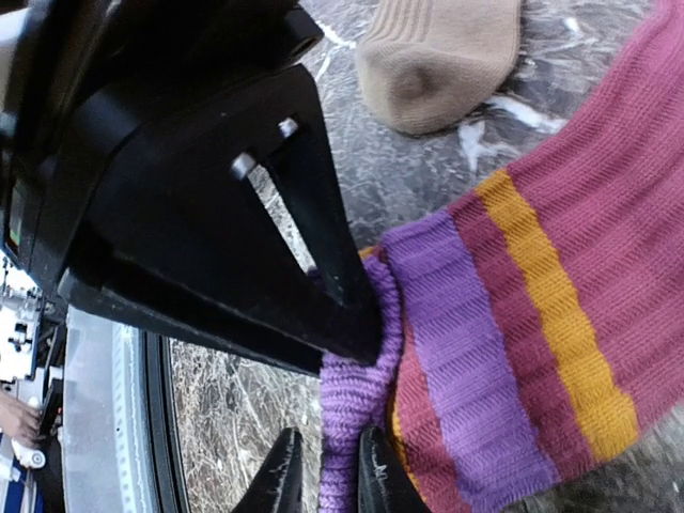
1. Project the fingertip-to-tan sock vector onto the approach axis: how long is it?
5.7 cm
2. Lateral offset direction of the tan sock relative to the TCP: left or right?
right
